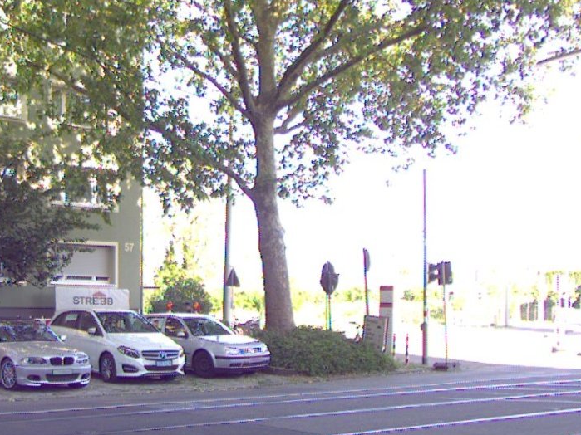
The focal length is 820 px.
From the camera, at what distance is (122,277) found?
31.8 meters

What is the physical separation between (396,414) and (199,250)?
56425mm

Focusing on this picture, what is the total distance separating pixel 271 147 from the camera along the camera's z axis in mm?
27493

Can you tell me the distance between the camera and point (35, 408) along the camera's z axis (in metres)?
10.8

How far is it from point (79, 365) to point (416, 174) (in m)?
13.6

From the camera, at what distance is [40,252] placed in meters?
24.7

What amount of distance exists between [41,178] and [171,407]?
799 inches

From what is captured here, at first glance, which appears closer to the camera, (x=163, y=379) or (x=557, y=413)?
(x=557, y=413)

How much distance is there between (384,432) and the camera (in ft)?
31.6

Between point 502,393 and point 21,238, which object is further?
point 21,238

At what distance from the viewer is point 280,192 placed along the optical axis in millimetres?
27664

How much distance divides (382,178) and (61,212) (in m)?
10.6

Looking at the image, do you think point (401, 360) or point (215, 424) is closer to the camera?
point (215, 424)

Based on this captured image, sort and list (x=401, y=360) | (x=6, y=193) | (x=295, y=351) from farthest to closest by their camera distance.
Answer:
(x=6, y=193), (x=401, y=360), (x=295, y=351)

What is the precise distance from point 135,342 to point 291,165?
11334 millimetres

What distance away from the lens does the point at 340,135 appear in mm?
26923

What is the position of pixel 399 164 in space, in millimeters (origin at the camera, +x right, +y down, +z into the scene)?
(3321, -1570, 27948)

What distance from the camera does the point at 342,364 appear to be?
69.4 ft

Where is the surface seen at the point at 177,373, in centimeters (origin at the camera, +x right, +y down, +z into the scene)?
(-249, 335, 1814)

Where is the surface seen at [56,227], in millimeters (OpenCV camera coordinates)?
(-7344, 224, 25247)

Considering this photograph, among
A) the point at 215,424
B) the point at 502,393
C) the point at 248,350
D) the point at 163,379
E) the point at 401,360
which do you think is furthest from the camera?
the point at 401,360

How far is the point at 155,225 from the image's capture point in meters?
64.6

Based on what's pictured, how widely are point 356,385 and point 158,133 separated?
801 centimetres
